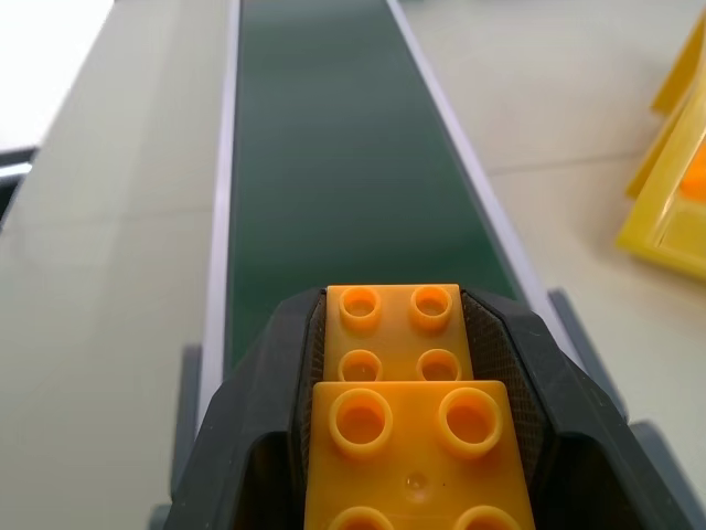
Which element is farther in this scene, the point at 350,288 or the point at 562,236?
the point at 562,236

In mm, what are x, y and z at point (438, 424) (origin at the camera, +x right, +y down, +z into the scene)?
(13, 24, 66)

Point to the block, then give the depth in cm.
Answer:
[415,426], 6.9 cm

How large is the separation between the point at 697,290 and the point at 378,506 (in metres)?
0.216

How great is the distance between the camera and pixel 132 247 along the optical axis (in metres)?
0.246

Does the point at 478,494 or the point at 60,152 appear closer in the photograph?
the point at 478,494

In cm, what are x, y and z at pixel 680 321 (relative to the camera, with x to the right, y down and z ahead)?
(14.9, 2.5, 19.5)

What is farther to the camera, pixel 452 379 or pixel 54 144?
pixel 54 144

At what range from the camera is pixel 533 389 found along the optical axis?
0.064 meters

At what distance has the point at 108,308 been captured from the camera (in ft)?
0.722

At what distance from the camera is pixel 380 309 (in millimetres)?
94

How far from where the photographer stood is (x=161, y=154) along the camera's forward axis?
29.9cm

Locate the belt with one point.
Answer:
[331, 166]

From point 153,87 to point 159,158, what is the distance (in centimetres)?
10.0

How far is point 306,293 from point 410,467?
4.0 cm

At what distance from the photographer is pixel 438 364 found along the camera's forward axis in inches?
3.48

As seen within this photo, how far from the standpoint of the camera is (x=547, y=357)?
68 millimetres

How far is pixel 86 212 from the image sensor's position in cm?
26.8

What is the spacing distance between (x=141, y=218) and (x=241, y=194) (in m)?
0.133
